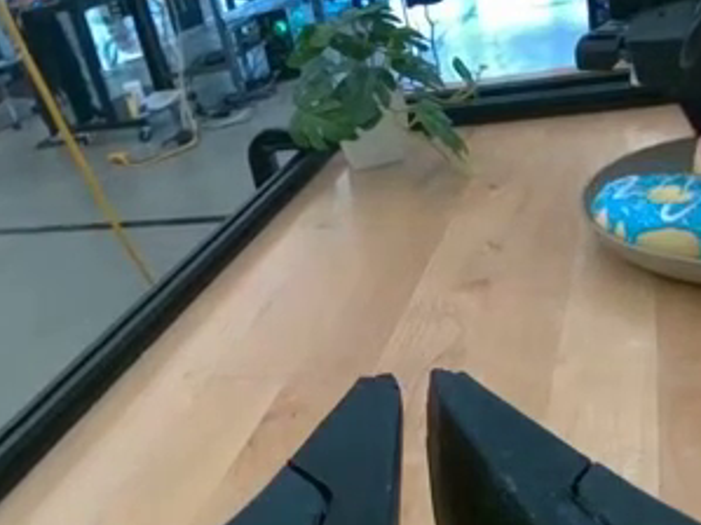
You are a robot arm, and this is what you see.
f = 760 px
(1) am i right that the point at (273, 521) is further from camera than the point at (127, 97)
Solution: nope
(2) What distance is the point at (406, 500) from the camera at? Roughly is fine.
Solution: 0.3 meters, roughly.
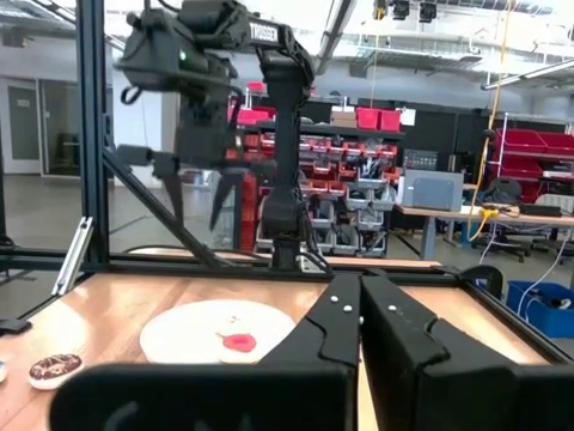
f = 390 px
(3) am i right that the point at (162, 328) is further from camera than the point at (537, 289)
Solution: nope
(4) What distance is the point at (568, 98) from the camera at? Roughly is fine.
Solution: 4.8 meters, roughly.
